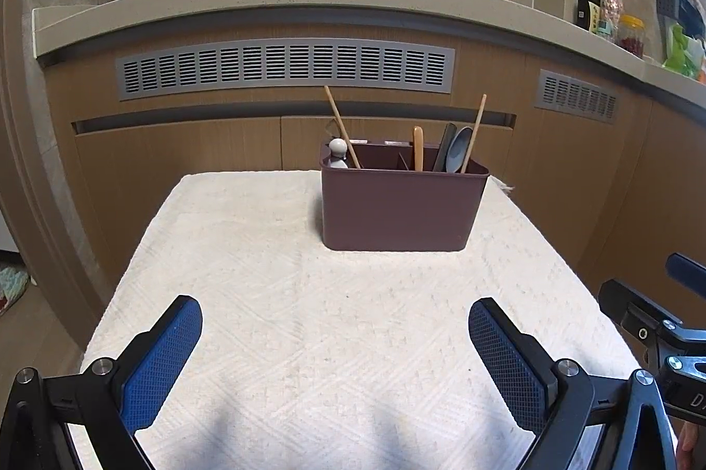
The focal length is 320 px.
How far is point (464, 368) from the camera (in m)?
0.233
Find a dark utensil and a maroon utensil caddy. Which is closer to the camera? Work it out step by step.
Dark utensil: pixel (449, 130), depth ≈ 37.7 cm
Maroon utensil caddy: pixel (377, 207), depth ≈ 34.1 cm
Comparison: 34.1 < 37.7
Closer: maroon utensil caddy
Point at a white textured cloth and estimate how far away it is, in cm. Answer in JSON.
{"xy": [334, 390], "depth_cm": 22.1}
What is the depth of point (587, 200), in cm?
65.1
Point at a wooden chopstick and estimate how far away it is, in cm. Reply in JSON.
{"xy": [354, 153], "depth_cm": 37.7}
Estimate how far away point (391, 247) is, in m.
0.371
